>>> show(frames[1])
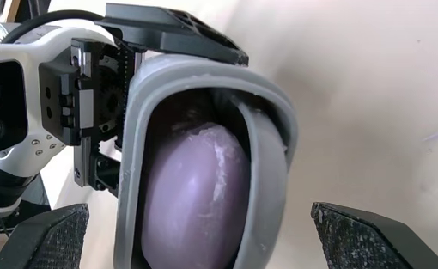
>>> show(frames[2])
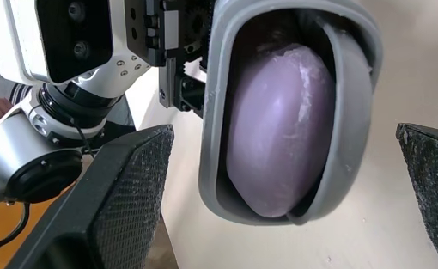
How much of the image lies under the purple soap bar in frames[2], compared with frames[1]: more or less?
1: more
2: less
1
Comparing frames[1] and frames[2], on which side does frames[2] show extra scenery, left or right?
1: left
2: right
1
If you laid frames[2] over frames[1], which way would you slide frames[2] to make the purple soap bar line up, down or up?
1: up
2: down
2
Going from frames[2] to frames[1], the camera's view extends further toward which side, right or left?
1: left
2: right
2
